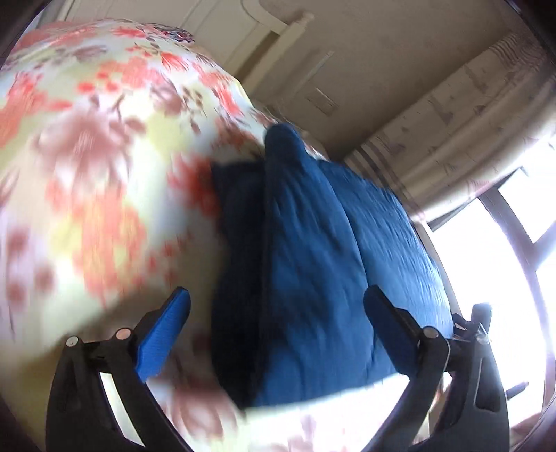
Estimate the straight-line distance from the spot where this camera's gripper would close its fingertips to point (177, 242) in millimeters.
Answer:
75

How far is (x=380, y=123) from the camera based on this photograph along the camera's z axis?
1.097 m

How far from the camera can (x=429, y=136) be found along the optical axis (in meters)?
0.808

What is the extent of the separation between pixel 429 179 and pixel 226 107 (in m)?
0.839

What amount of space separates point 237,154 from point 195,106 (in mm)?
85

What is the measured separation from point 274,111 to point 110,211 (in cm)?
108.1

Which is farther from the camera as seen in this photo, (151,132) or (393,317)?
(151,132)

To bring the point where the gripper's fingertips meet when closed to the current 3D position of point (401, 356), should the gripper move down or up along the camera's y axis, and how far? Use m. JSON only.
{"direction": "down", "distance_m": 0.019}

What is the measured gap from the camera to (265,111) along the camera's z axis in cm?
91.6

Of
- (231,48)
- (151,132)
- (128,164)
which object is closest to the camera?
(128,164)

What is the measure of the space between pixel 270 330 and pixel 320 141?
128.3 centimetres

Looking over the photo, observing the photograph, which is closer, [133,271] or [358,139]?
[133,271]

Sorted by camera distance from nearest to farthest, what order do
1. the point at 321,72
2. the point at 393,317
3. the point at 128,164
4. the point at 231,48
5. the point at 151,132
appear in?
the point at 393,317 < the point at 128,164 < the point at 151,132 < the point at 231,48 < the point at 321,72

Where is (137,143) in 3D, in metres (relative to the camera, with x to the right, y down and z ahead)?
(-0.105, -0.064, 0.125)

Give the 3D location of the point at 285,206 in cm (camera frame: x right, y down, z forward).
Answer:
(0.5, -1.5, 13.9)

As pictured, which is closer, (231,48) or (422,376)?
(422,376)

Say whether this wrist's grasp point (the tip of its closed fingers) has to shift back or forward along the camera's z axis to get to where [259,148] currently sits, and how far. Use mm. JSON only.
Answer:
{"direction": "forward", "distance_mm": 179}

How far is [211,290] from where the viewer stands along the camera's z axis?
0.475 feet

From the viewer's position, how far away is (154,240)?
123 millimetres

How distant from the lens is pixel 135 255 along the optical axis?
105 millimetres

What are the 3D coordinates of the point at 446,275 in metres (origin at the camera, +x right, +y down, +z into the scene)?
(0.616, 0.167, 0.598)

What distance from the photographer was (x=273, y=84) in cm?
90.0

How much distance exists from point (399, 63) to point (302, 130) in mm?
729

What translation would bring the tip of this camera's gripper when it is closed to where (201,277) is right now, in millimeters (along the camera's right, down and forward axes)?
(-54, -1, 12)

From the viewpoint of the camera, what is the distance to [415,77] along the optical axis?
82.0 centimetres

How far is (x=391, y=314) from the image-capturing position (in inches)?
3.29

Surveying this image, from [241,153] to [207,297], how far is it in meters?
0.197
